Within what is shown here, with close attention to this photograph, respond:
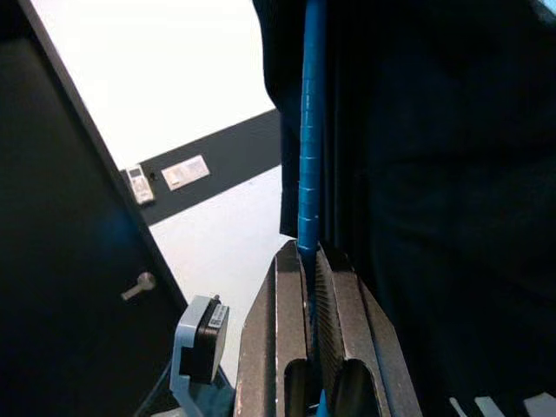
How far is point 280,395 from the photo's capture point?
61mm

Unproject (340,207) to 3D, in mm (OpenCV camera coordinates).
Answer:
(22, 2, 126)

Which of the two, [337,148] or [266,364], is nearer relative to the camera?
[266,364]

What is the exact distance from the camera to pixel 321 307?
88 mm

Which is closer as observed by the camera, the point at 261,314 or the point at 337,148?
the point at 261,314

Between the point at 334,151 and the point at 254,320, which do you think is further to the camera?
the point at 334,151

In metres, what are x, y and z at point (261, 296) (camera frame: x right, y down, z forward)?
(-0.004, 0.022, 0.082)

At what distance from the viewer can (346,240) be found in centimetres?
13.0

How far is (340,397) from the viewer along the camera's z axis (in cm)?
6.7

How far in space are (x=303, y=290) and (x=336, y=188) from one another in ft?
0.166

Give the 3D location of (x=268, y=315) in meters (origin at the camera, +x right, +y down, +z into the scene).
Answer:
(-0.002, 0.025, 0.076)

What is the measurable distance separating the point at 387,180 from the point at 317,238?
0.042m

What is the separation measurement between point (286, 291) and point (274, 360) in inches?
0.70

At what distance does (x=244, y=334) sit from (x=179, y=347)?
0.161 metres

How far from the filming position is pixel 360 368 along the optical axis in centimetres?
6.7

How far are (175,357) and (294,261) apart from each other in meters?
0.161

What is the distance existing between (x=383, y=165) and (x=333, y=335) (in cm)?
6.9

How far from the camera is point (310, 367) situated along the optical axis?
0.217ft

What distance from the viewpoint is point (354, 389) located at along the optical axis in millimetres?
66

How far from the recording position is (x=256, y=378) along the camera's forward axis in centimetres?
6.5

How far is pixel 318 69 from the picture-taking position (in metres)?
0.098
